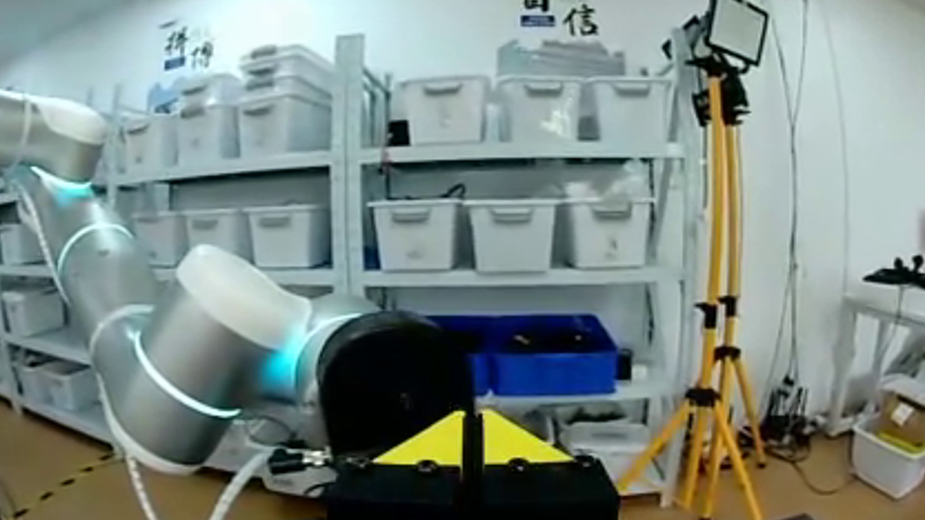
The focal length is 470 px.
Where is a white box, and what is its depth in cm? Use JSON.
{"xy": [414, 232], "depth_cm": 149.9}
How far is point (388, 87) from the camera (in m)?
1.980
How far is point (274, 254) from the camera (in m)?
1.639
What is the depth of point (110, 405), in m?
0.252
